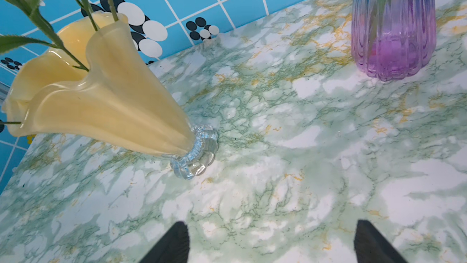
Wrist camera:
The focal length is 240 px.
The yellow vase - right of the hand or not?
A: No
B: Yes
A
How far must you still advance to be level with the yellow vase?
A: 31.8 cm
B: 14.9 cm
B
